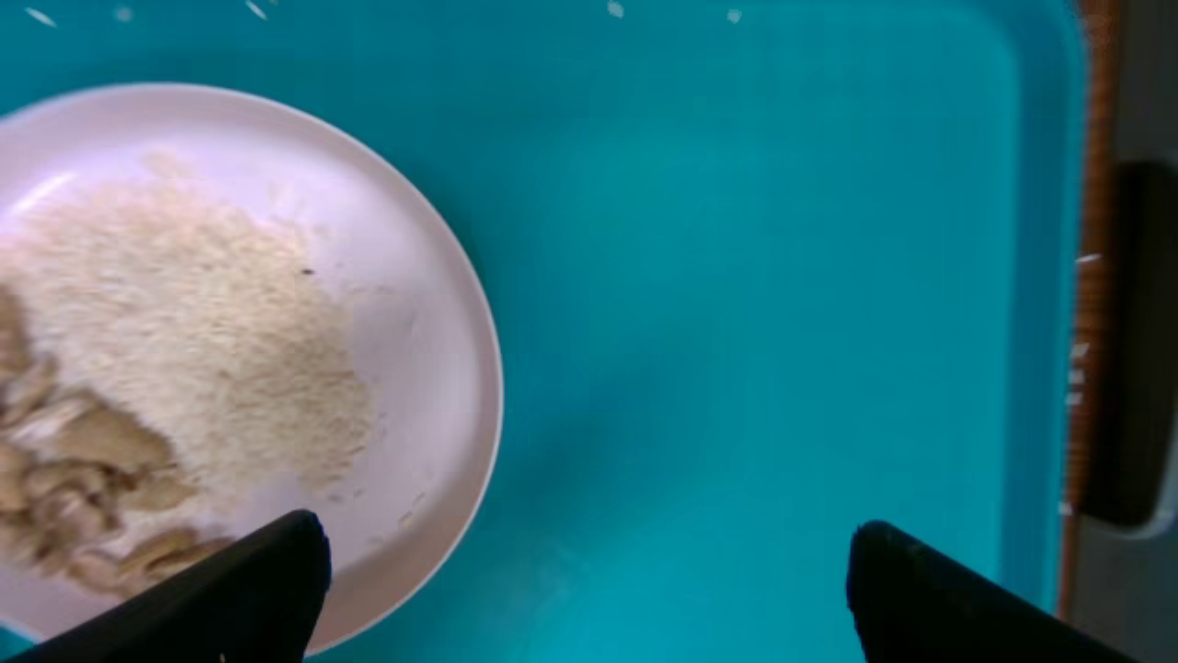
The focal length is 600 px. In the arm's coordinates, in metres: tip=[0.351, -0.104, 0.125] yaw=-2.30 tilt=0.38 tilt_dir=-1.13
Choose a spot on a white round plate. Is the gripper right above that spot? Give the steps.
White round plate: at (277, 162)
Where the gripper would land: (535, 387)
Error right in the image ≈ -0.084 m
Error up in the image ≈ 0.078 m
Image right, in the arm's axes = (cos(yaw), sin(yaw)) = (cos(-2.30), sin(-2.30)) = (-0.666, -0.746)
Image up, in the arm's axes = (-sin(yaw), cos(yaw)) = (0.746, -0.666)
Move = error right × image right + error up × image up = -0.084 × (-0.666, -0.746) + 0.078 × (0.746, -0.666) = (0.114, 0.011) m
Target = tip + move = (0.351, -0.104) + (0.114, 0.011) = (0.465, -0.093) m
Distance to move = √(0.114² + 0.011²) = 0.115 m
Lined up (within 0.02 m)? 0.115 ≥ 0.02, so no
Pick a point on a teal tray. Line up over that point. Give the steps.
Teal tray: at (755, 196)
Where the gripper would land: (535, 387)
Error right in the image ≈ 0.082 m
Error up in the image ≈ 0.072 m
Image right, in the arm's axes = (cos(yaw), sin(yaw)) = (cos(-2.30), sin(-2.30)) = (-0.666, -0.746)
Image up, in the arm's axes = (-sin(yaw), cos(yaw)) = (0.746, -0.666)
Move = error right × image right + error up × image up = 0.082 × (-0.666, -0.746) + 0.072 × (0.746, -0.666) = (-0.001, -0.109) m
Target = tip + move = (0.351, -0.104) + (-0.001, -0.109) = (0.350, -0.213) m
Distance to move = √((-0.001)² + (-0.109)²) = 0.109 m
Lined up already (within 0.02 m)? 0.109 ≥ 0.02, so no
